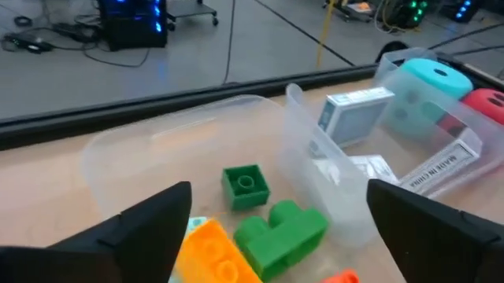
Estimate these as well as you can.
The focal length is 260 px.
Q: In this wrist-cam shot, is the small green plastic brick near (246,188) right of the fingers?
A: no
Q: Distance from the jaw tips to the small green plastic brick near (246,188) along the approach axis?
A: 8.8 centimetres
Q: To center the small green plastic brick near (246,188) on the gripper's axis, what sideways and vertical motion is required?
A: left 1.7 centimetres and down 5.0 centimetres
